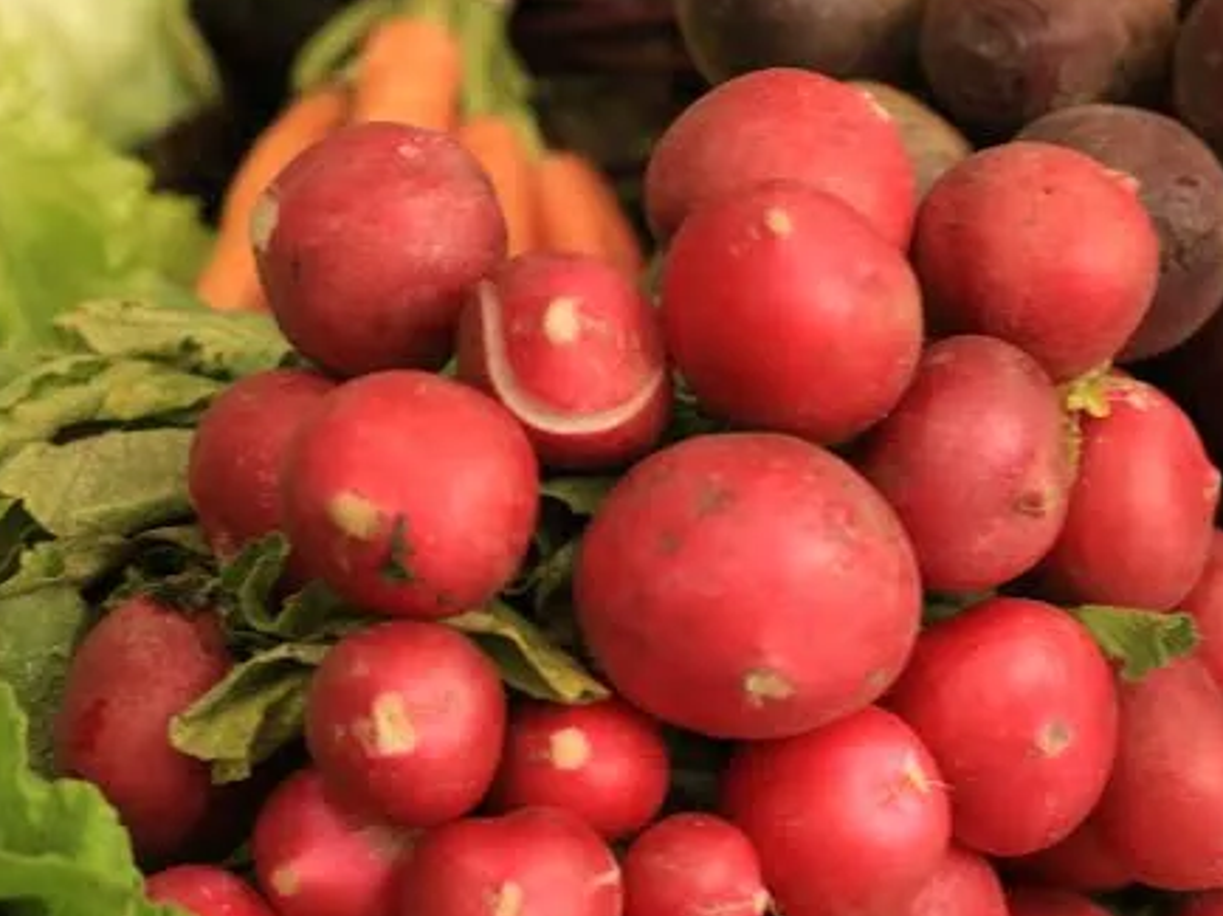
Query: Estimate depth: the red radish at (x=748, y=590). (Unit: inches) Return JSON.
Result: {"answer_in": 28}
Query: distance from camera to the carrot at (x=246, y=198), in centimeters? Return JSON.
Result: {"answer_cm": 96}
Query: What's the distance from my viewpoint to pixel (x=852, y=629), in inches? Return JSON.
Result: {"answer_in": 29}
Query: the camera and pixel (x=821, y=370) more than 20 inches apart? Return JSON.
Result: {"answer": true}
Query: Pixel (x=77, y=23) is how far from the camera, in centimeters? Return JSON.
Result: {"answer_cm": 101}
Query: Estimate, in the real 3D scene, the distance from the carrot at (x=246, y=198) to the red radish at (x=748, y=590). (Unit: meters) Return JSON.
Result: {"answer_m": 0.25}
